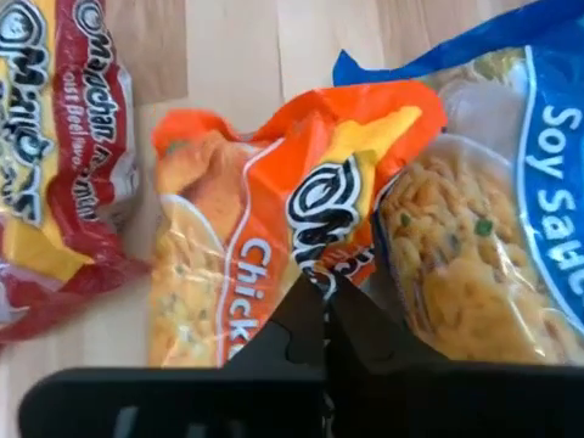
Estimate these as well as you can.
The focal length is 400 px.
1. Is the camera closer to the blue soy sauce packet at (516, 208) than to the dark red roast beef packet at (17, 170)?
yes
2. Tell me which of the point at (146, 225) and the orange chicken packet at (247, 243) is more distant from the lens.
point at (146, 225)
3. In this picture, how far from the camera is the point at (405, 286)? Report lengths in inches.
4.7
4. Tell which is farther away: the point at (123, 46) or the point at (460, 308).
point at (123, 46)
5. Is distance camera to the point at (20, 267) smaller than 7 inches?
yes
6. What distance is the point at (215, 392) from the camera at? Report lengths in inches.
1.3
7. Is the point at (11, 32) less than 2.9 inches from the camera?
no
